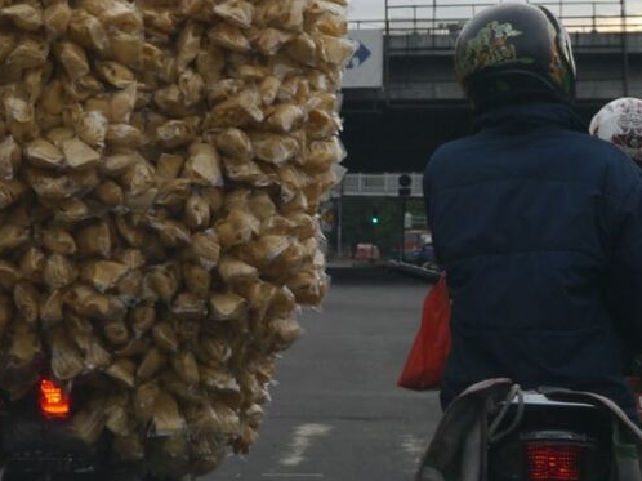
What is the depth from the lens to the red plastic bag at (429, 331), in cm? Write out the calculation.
Edge pixels: (444, 277), (407, 390)
True span across the view: about 33.8 cm
Span in pixels = sqrt((444 - 407)^2 + (390 - 277)^2) = 119 px
Focal length: about 1750 px
Depth = focal length * true span / span in pixels = 1750 * 33.8 / 119 = 497.1 cm
